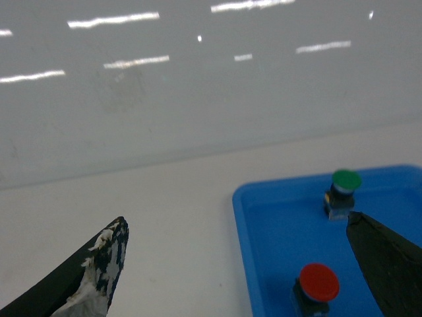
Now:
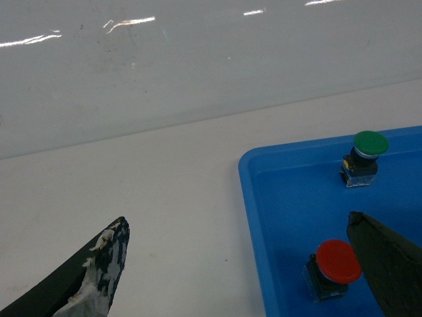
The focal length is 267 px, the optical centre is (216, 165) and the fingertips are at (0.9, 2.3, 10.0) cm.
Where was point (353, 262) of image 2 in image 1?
[331, 282]
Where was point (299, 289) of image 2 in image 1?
[286, 312]
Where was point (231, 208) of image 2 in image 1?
[225, 237]
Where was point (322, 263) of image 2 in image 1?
[305, 284]
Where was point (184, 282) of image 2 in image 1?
[181, 305]
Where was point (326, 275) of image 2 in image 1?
[308, 295]
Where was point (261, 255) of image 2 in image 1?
[252, 279]
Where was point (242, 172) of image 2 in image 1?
[236, 204]
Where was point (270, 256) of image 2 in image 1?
[260, 281]
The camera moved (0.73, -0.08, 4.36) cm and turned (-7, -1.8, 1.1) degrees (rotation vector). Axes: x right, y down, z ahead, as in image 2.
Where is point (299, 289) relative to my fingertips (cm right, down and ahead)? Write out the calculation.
Match in image 1: (286, 312)
Lens distortion: small
With the camera's turn undone = (286, 312) rotated by (7, 1.8, -1.1) degrees = (293, 272)
Shift in y = 272 - 289 = -17 px
Pixels from centre = 272 - 165 = 107 px
Depth = (focal length * move down - pixels from centre * move ahead) / shift = (267 * (-0.08) - 107 * 4.36) / (-17) = (-21.36 - 466.52) / (-17) = -487.88 / (-17) = 28.7 cm
Right of the camera = (x - centre x) * depth / focal length = (299 - 216) * 28.7 / 267 = 8.9 cm
Down from the camera = (y - centre y) * depth / focal length = (289 - 165) * 28.7 / 267 = 13.3 cm
Offset = (right, down, depth) - fingertips = (8.9, 13.3, 28.7) - (0.9, 2.3, 10.0) = (8.0, 11.0, 18.7) cm
Would closing now pinch that exact spot? no
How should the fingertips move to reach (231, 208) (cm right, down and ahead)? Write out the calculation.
Match in image 1: (225, 237)
Lens distortion: small
With the camera's turn undone = (225, 237) rotated by (7, 1.8, -1.1) degrees = (234, 203)
Shift in y = 203 - 208 = -5 px, too small to triangulate
Depth by eye ~ 35.8 cm
Right of the camera = (x - centre x) * depth / focal length = (231 - 216) * 35.8 / 267 = 2.0 cm
Down from the camera = (y - centre y) * depth / focal length = (208 - 165) * 35.8 / 267 = 5.8 cm
Offset = (right, down, depth) - fingertips = (2.0, 5.8, 35.8) - (0.9, 2.3, 10.0) = (1.1, 3.5, 25.8) cm
Would closing now pinch that exact spot? no
